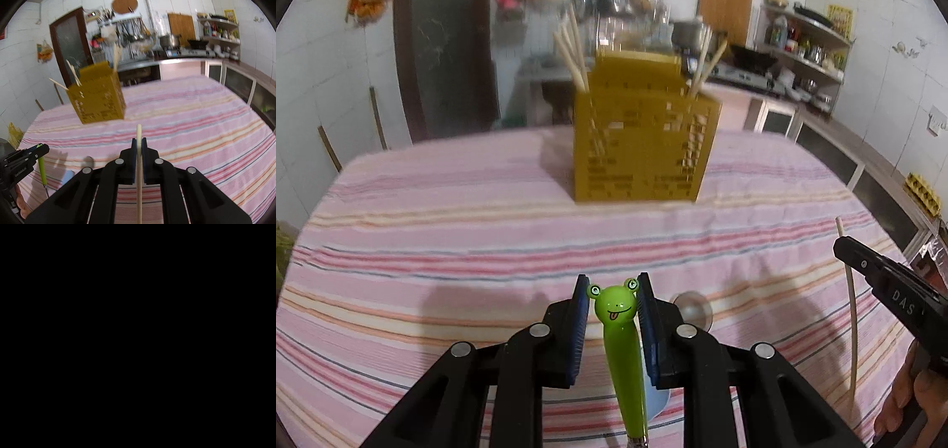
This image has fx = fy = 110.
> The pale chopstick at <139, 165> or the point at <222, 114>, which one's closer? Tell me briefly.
The pale chopstick at <139, 165>.
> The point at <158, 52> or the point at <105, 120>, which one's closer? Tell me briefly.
The point at <105, 120>.
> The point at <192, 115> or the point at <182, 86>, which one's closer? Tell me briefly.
The point at <192, 115>.
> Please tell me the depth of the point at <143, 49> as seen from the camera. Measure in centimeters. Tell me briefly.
Its depth is about 130.3 cm.
